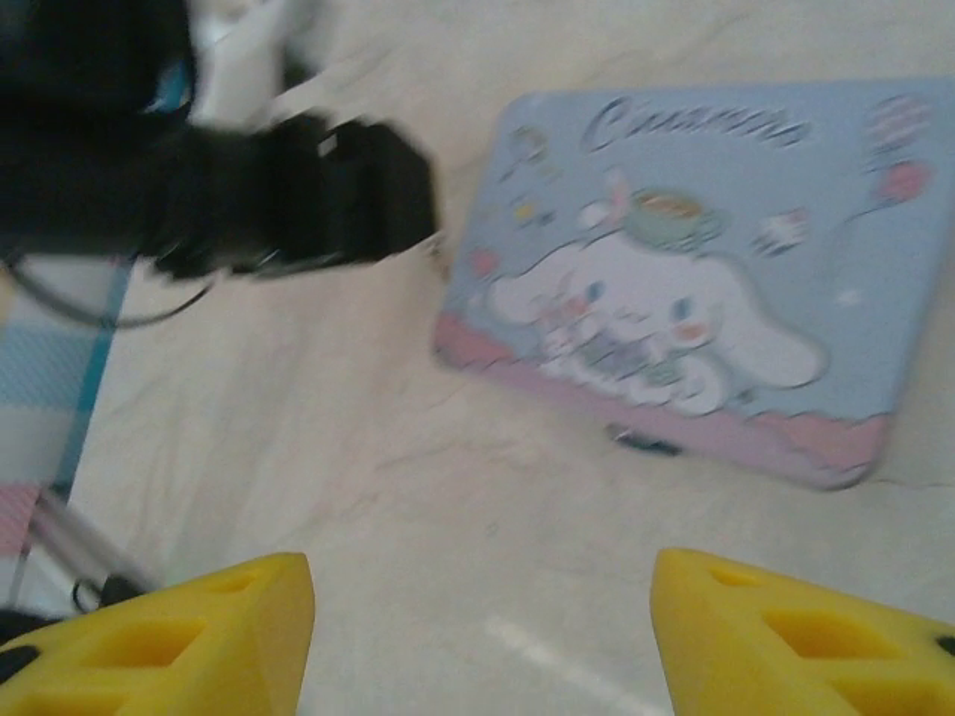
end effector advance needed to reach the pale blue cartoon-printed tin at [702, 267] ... 13.0 centimeters
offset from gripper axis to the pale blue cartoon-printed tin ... 7.9 centimeters right, then 1.1 centimeters up
